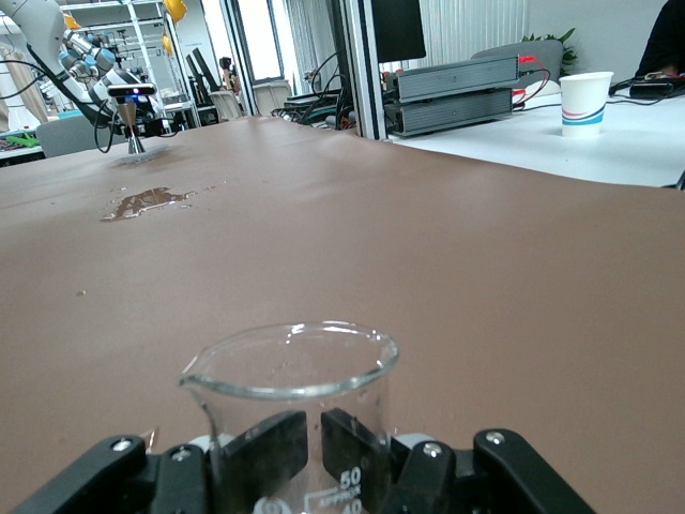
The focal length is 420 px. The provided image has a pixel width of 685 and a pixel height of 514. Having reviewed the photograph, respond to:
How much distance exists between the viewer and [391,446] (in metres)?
0.126

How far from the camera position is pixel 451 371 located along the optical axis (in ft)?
0.659

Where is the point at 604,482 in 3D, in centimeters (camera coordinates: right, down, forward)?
(8.9, 7.6, 14.0)

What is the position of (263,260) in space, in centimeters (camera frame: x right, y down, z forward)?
(-7.0, 0.2, 35.8)

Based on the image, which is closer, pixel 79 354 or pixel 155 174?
pixel 79 354

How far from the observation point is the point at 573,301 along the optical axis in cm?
23.6

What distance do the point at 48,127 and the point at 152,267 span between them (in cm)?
259.8

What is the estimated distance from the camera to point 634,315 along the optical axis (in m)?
0.215

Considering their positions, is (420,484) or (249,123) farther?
(249,123)

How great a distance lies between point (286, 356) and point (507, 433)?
8.3 centimetres

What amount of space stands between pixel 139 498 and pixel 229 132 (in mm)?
1361

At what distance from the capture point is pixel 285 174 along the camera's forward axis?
0.656 metres

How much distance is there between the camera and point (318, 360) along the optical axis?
0.516 ft

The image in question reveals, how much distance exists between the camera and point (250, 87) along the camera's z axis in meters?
1.702

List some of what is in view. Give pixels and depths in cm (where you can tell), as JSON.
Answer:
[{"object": "paper cup", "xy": [585, 102], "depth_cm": 59.8}, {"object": "beaker", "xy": [290, 392]}]

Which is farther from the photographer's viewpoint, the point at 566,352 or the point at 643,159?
the point at 643,159

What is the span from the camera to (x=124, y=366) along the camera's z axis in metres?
0.246

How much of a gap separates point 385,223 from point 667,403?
0.262 m
